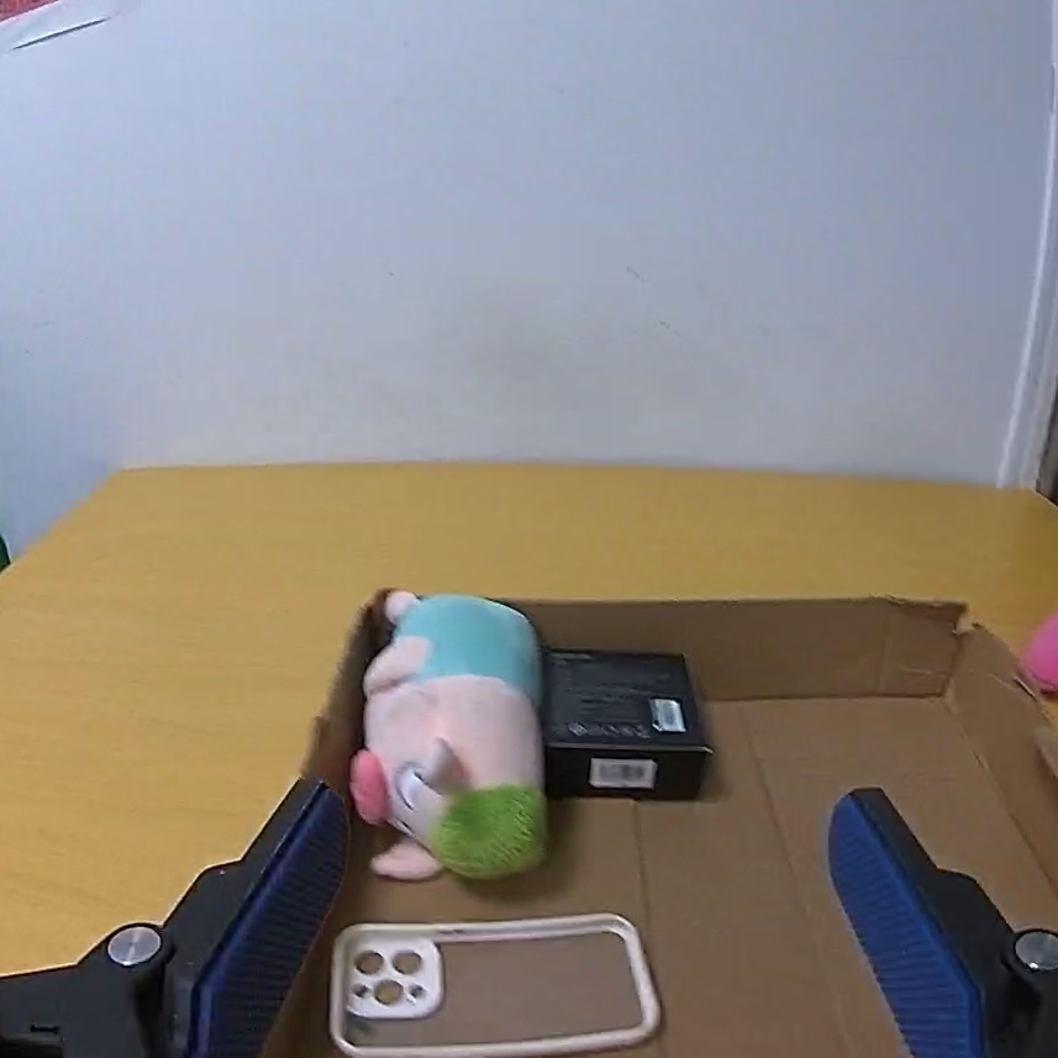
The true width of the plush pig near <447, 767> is 9 centimetres.
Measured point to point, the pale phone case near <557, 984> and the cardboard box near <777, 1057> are 11 centimetres apart.
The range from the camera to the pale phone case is 33 centimetres.
